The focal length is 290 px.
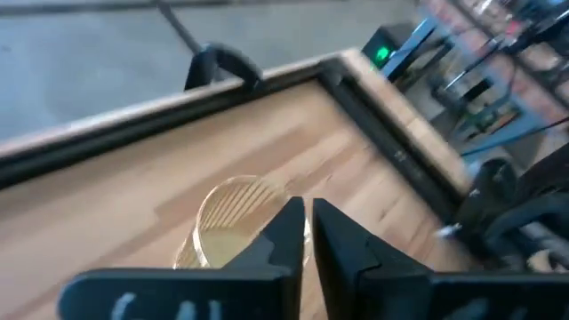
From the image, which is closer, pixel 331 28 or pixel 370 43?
pixel 370 43

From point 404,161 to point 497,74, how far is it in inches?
37.61

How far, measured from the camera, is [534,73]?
112.7 centimetres

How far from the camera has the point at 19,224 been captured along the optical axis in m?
0.22

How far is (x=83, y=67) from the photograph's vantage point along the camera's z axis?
1.18 metres

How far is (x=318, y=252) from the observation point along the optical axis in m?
0.09

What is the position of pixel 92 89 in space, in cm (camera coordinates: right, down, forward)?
(-77.7, -29.4, 113.9)

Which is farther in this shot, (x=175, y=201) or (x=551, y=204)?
(x=175, y=201)

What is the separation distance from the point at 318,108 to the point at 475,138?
7.139 ft

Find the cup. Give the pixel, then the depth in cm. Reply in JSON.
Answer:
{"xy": [233, 223], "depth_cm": 29.2}

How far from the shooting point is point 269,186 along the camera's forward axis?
0.33m

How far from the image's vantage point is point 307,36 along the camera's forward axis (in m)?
2.06

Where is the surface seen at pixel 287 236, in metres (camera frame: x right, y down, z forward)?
(0.000, 0.018, 0.073)

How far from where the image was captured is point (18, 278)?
0.20m

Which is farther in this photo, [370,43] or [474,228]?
[370,43]

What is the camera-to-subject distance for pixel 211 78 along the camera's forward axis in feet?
1.21

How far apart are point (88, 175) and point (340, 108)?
0.35m

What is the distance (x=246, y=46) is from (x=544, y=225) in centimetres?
170.6
